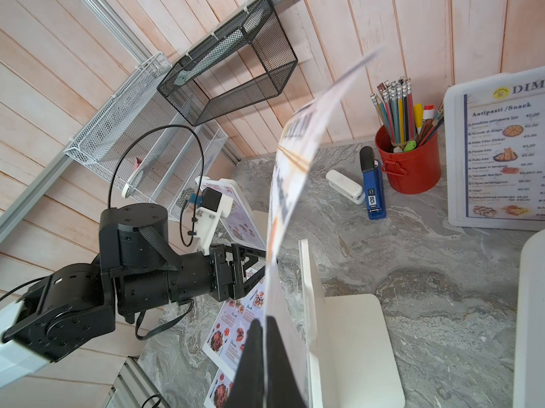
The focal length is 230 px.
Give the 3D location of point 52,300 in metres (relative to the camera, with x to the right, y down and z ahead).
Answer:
(-0.218, 0.090, 0.220)

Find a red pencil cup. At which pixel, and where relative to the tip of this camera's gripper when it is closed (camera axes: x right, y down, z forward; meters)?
(407, 166), offset (0.247, -0.114, 0.325)

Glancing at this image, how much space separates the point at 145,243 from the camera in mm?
249

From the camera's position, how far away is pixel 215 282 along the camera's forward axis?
30.5 centimetres

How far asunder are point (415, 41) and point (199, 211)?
0.500m

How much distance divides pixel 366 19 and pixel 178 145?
22.60 inches

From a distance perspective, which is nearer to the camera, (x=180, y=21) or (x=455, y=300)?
(x=455, y=300)

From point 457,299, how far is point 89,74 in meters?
0.955

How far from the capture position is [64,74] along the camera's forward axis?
22.67 inches

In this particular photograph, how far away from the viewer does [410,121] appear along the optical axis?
16.23 inches

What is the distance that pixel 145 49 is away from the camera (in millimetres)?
691

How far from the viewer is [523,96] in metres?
0.268

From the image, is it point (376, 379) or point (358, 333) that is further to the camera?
point (358, 333)

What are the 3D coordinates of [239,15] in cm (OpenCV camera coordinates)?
(-6.8, -35.9, 45.9)

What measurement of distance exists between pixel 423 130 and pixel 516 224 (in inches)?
7.31

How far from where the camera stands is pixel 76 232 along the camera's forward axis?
0.596 metres

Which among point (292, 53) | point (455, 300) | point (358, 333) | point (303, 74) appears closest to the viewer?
point (455, 300)

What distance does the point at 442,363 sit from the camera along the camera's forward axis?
32.7 cm
